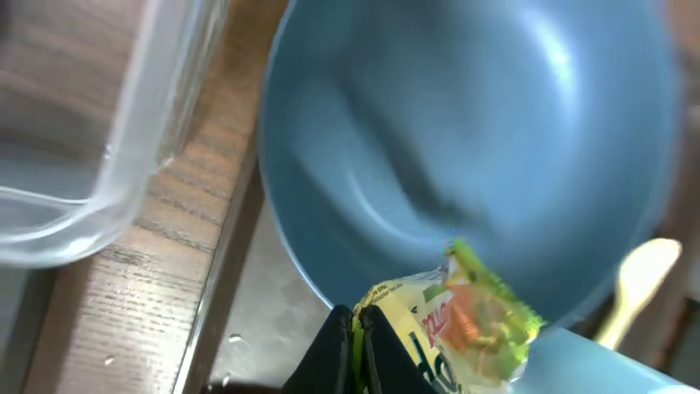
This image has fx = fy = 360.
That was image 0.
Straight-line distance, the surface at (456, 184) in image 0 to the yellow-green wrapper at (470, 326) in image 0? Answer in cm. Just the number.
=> 10.8
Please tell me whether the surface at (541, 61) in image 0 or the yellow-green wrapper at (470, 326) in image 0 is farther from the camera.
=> surface at (541, 61) in image 0
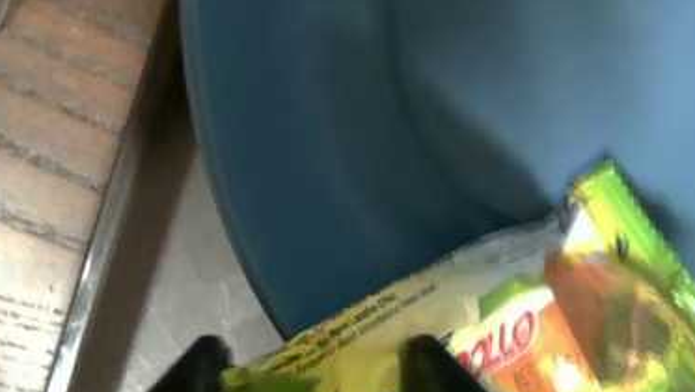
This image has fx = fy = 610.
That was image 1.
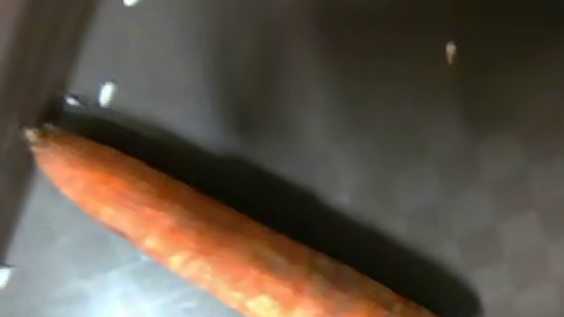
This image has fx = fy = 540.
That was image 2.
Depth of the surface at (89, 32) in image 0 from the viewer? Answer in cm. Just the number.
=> 15.2
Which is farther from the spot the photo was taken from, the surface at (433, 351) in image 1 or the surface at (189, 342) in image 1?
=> surface at (189, 342) in image 1
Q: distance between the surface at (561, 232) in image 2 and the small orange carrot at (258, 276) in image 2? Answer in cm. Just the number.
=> 9.0
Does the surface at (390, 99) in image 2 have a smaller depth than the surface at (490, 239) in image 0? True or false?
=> True.
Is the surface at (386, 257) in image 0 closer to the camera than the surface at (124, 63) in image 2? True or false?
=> False.
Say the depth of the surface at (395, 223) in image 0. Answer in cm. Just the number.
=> 19.6
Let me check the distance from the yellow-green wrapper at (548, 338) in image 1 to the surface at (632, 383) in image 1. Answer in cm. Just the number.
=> 2.1
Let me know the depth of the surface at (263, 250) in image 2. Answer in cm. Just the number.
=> 12.9
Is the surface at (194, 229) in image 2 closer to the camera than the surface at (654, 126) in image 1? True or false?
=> True.
